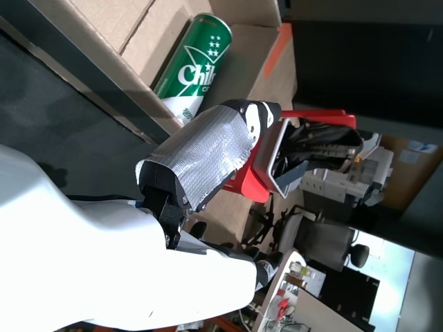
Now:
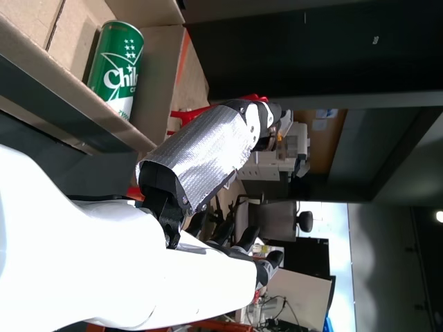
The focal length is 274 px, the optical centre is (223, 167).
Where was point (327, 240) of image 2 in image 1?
[377, 281]
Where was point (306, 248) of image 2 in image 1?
[350, 283]
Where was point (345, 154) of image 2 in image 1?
[431, 197]
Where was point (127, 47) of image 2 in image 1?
[211, 44]
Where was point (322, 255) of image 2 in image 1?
[367, 296]
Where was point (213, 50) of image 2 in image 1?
[312, 51]
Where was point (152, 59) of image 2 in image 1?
[235, 60]
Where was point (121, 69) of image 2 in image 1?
[199, 66]
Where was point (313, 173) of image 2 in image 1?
[384, 206]
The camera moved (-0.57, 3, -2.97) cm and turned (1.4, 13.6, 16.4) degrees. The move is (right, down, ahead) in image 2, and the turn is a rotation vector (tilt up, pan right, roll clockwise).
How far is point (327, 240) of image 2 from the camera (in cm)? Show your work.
In image 1: (377, 281)
Lens distortion: small
With the camera's turn undone = (377, 281) rotated by (-1.4, -13.6, -16.4) degrees = (325, 241)
Shift in x = 325 - 327 = -2 px, too small to triangulate
Estimated depth ≈ 474.6 cm
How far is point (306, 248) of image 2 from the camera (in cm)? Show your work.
In image 1: (350, 283)
Lens distortion: small
With the camera's turn undone = (350, 283) rotated by (-1.4, -13.6, -16.4) degrees = (305, 252)
Shift in y = 252 - 248 = 4 px, too small to triangulate
Estimated depth ≈ 479.0 cm
